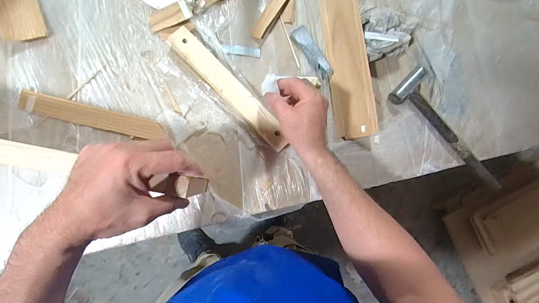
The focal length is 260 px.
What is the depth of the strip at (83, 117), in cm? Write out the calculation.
Edges: (19, 99), (166, 134)
Physical size across the view ≈ 27.3 cm
Apparent size = √((166 − 19)² + (134 − 99)²) = 151 px
Distance from the camera = focal length × physical size / apparent size = 260 × 27.3 / 151 = 47.0 cm
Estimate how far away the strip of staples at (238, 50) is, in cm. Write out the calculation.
Edges: (222, 48), (260, 53)
Physical size across the view ≈ 7.8 cm
Apparent size = √((260 − 222)² + (53 − 48)²) = 38 px
Distance from the camera = focal length × physical size / apparent size = 260 × 7.8 / 38 = 53.4 cm
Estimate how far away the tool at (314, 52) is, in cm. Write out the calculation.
Edges: (295, 28), (327, 77)
Physical size across the view ≈ 12.1 cm
Apparent size = √((327 − 295)² + (77 − 28)²) = 59 px
Distance from the camera = focal length × physical size / apparent size = 260 × 12.1 / 59 = 53.3 cm
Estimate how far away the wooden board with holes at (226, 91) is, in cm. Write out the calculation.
Edges: (173, 32), (286, 145)
Physical size across the view ≈ 30.0 cm
Apparent size = √((286 − 173)² + (145 − 32)²) = 160 px
Distance from the camera = focal length × physical size / apparent size = 260 × 30.0 / 160 = 48.8 cm
